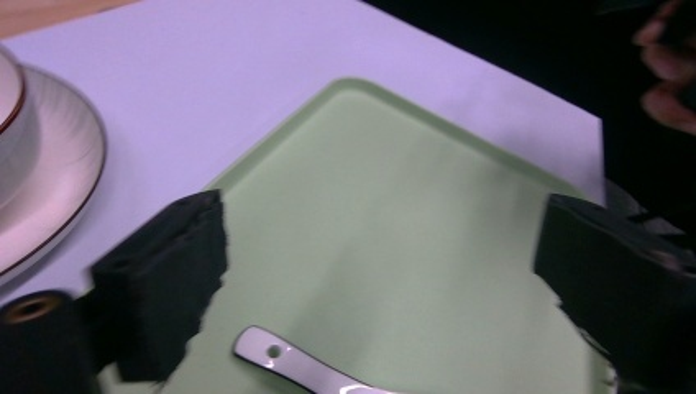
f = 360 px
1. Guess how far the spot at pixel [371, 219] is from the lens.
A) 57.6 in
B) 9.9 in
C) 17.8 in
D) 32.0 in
B) 9.9 in
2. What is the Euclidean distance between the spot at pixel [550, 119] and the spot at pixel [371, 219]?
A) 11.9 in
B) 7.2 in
A) 11.9 in
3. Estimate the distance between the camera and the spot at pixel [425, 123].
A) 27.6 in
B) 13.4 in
B) 13.4 in
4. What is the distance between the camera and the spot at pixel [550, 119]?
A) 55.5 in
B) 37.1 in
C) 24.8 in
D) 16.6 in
D) 16.6 in
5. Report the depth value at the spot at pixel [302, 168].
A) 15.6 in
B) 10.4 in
B) 10.4 in
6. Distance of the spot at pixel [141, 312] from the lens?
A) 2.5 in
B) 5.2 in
A) 2.5 in
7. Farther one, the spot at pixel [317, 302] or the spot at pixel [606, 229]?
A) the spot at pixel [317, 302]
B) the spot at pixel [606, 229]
A) the spot at pixel [317, 302]
